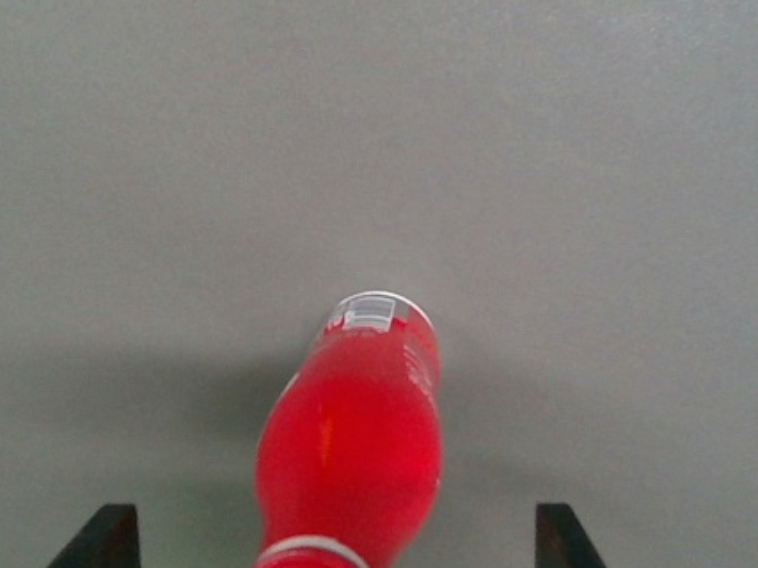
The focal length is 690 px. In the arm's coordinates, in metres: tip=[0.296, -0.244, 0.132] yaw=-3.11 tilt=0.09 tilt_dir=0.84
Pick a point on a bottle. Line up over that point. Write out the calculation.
Bottle: at (348, 469)
Going straight down, the gripper lands at: (329, 518)
Error right in the image ≈ 0.003 m
Error up in the image ≈ 0.005 m
Image right, in the arm's axes = (cos(yaw), sin(yaw)) = (cos(-3.11), sin(-3.11)) = (-1.000, -0.032)
Image up, in the arm's axes = (-sin(yaw), cos(yaw)) = (0.032, -1.000)
Move = error right × image right + error up × image up = 0.003 × (-1.000, -0.032) + 0.005 × (0.032, -1.000) = (-0.003, -0.005) m
New position = tip + move = (0.296, -0.244) + (-0.003, -0.005) = (0.293, -0.249) m
Length of the move = √((-0.003)² + (-0.005)²) = 0.006 m
Lined up to begin with (within 0.02 m)? 0.006 < 0.02, so yes
